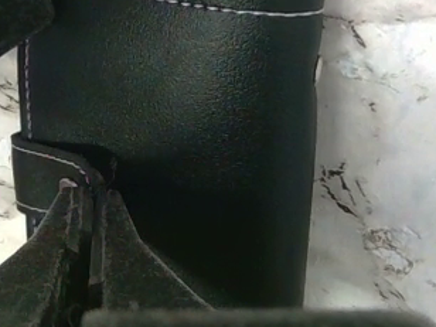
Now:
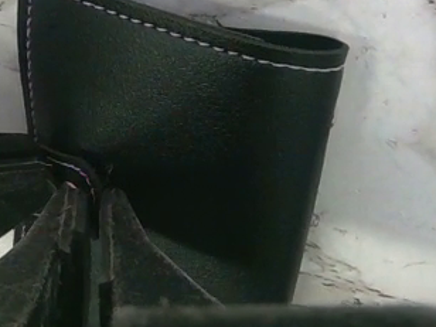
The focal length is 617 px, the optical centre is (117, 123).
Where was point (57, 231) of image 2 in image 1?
on the gripper
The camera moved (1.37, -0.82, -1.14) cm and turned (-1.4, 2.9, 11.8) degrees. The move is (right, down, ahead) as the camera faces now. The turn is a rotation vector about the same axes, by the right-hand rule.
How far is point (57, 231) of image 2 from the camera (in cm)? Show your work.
In image 1: it moves with the camera, so can't triangulate
Estimated depth ≈ 11.1 cm
